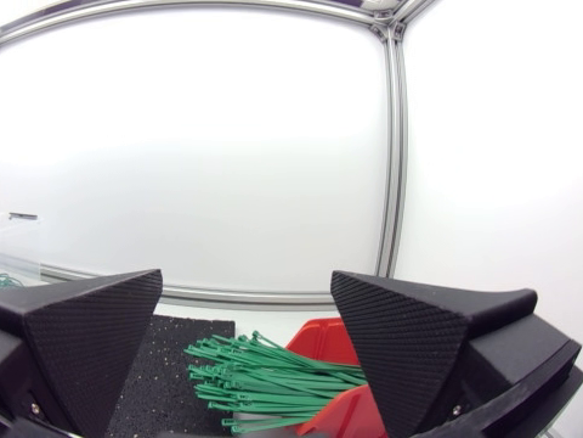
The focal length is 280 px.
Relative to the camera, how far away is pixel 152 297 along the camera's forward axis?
0.09 meters

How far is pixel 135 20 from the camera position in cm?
49.3

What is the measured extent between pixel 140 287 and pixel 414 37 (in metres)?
0.75

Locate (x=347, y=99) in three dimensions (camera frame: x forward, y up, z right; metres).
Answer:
(0.632, 0.292, 0.148)

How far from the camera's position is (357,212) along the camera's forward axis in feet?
2.22

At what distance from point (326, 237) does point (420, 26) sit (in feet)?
1.91

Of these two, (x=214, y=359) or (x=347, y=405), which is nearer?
(x=347, y=405)

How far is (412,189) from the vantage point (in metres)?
0.61

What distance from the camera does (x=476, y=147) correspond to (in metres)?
0.40

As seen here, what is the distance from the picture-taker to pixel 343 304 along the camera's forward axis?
0.10 meters

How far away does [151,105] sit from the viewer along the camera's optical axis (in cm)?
54.6

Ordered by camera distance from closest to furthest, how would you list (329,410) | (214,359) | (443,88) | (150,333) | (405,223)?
(329,410)
(214,359)
(150,333)
(443,88)
(405,223)

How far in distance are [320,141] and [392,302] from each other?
1.978 feet

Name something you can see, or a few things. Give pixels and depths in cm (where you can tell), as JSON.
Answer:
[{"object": "red box", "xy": [324, 341], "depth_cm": 34.8}, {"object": "green cable ties", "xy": [261, 372]}]

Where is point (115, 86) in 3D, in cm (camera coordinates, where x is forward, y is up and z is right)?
(51.9, 32.5, -42.0)

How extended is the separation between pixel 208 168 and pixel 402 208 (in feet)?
1.55

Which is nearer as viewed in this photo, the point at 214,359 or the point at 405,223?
the point at 214,359

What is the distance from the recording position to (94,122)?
522mm
